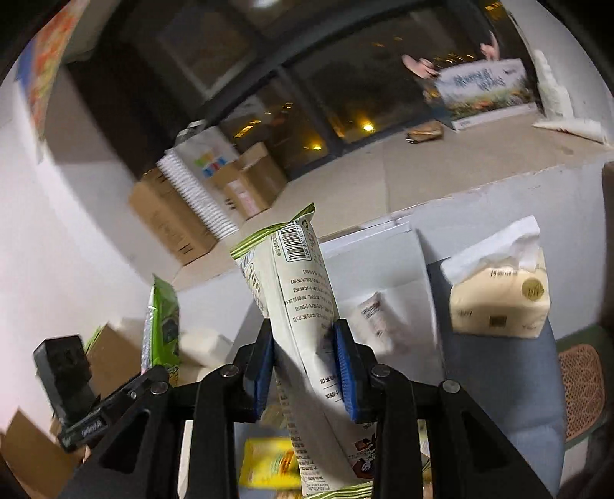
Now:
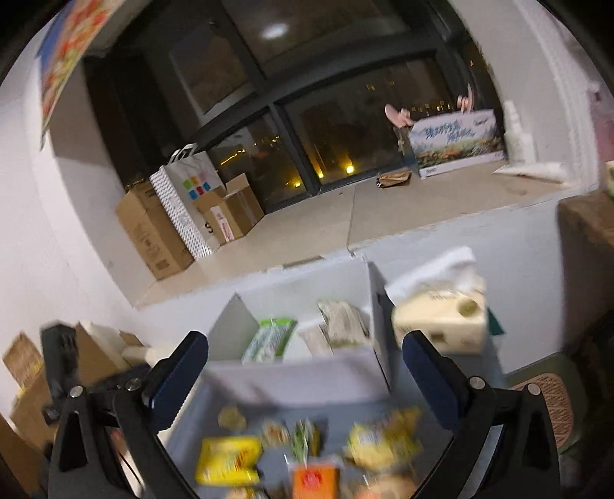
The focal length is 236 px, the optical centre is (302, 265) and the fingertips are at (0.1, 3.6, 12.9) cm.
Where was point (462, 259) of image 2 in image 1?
[527, 231]
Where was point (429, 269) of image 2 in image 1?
[492, 243]
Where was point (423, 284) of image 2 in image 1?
[484, 261]
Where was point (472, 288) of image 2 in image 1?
[535, 265]
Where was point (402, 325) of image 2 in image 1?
[462, 308]
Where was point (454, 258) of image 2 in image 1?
[518, 230]
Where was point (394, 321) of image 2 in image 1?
[452, 303]
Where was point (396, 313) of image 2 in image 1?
[455, 294]
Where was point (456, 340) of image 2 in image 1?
[517, 325]
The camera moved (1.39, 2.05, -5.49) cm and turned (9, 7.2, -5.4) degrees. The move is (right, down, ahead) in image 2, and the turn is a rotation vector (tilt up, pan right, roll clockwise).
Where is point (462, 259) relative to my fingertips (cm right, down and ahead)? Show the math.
Same point in image 1: (527, 231)
Lens distortion: too large to triangulate
Depth by eye ≈ 23.5 cm
Right of the camera ≈ 19.1 cm
Down from the camera ≈ -0.7 cm
Offset = (right, down, depth) − fingertips = (19.1, -0.7, 23.5) − (0.1, 3.6, 12.9) = (19.0, -4.3, 10.6) cm
Between the fingers? no
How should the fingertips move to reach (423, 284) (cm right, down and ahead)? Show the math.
Same point in image 1: (484, 261)
Lens distortion: large, but it mostly cancels out here
Without the rotation = (484, 261) rotated by (-9, -7.2, 5.4) degrees = (441, 312)
Shift in y = 312 − 284 = 28 px
Pixels from centre = 312 − 265 = 47 px
Depth = (focal length × move down − pixels from centre × move ahead) / shift = (236 × 2.05 − 47 × (-5.49)) / 28 = (483.8 − (-258.03)) / 28 = 741.83 / 28 = 26.5 cm
Right of the camera ≈ 15.0 cm
Down from the camera ≈ 2.4 cm
Offset = (right, down, depth) − fingertips = (15.0, 2.4, 26.5) − (0.1, 3.6, 12.9) = (14.9, -1.2, 13.6) cm
Between the fingers? no
